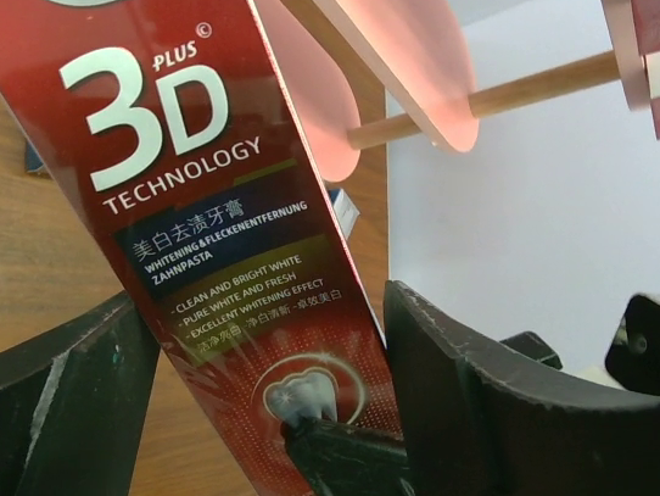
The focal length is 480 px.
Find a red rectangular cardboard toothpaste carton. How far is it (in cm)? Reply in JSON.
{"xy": [115, 33], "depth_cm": 9.4}
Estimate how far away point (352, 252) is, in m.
0.661
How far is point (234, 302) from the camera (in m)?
0.118
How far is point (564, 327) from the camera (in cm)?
62.3
